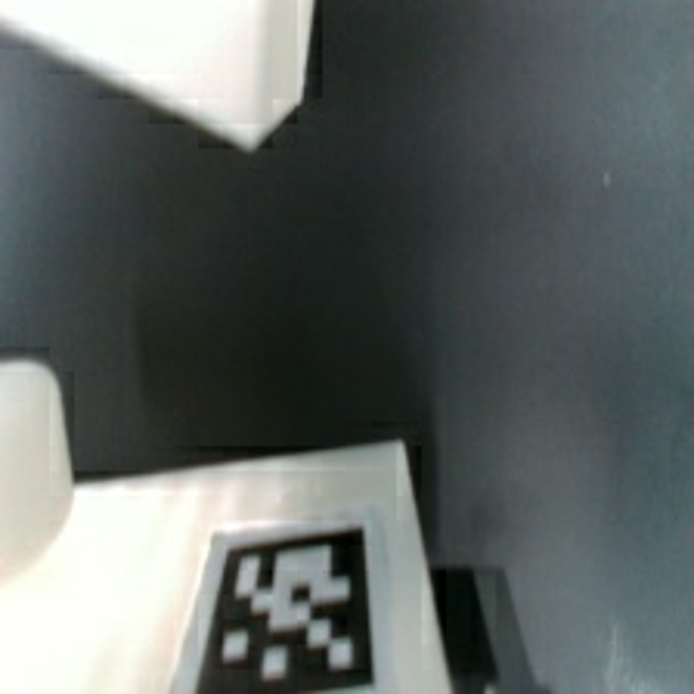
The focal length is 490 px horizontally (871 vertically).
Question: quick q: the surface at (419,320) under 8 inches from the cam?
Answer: Yes

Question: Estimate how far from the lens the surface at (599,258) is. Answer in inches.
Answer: Approximately 3.2 inches

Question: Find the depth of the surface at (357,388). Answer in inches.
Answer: Approximately 3.4 inches

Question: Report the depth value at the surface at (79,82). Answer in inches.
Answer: Approximately 3.0 inches

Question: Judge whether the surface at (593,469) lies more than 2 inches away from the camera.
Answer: Yes

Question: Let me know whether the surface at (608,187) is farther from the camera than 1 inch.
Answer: Yes

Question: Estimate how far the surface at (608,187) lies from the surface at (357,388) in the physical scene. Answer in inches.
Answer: Approximately 1.8 inches

